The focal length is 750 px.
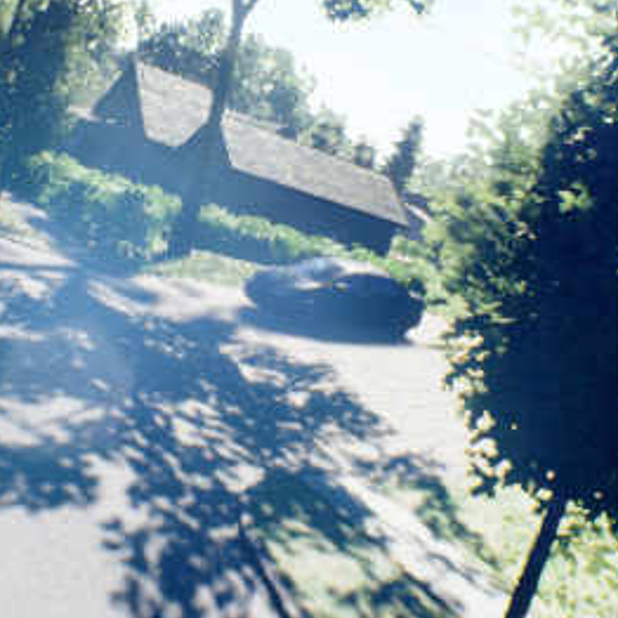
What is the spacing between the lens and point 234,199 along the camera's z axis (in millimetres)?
34191

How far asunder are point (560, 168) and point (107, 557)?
5.01 m

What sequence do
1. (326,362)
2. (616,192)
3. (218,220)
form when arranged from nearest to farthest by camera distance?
(616,192) < (326,362) < (218,220)

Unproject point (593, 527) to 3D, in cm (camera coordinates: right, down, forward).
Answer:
(231, 175, 731)

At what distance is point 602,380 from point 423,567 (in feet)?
13.0

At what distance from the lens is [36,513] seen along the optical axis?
22.8 ft

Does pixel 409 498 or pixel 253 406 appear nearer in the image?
pixel 409 498

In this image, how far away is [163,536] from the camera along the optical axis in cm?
753

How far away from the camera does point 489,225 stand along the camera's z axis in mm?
5904

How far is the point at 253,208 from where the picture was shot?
1377 inches

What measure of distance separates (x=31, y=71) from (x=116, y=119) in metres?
24.2

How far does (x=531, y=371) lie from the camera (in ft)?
21.1

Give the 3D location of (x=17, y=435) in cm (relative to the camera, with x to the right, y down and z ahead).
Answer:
(-322, 137, 821)

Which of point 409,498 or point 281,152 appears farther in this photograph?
point 281,152

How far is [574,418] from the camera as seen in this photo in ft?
21.3

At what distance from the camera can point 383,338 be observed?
20293mm

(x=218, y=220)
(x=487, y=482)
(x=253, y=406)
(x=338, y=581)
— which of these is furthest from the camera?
(x=218, y=220)

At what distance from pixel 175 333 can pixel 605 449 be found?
10.0 metres

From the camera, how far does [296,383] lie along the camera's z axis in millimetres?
14672

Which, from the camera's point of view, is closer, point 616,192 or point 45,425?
point 616,192

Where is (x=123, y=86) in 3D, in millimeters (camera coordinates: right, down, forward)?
(-11946, -14398, 45953)

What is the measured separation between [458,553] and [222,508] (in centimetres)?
304

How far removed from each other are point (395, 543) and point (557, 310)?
14.8 feet
